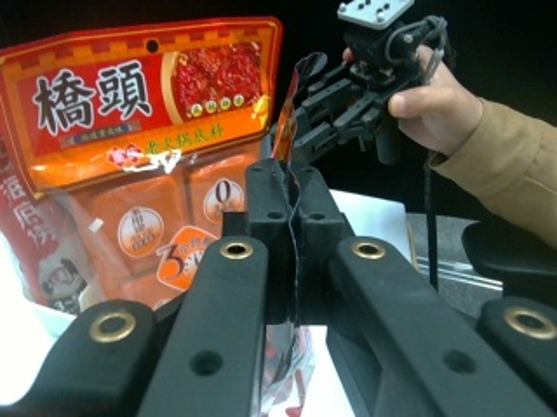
Q: Please estimate how far the orange pouch at (145, 148) lies from the spot at pixel (227, 145). (Unit: millimeters)
A: About 61 millimeters
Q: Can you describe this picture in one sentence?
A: A black gripper pinches a thin package next to red and orange food packets with Chinese writing, while a person's hand holds another black gripper device in the background.
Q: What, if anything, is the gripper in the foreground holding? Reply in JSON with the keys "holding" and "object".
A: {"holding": true, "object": "a thin plastic package seen edge-on"}
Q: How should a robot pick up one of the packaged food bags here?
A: Pinch the flat top edge gently.
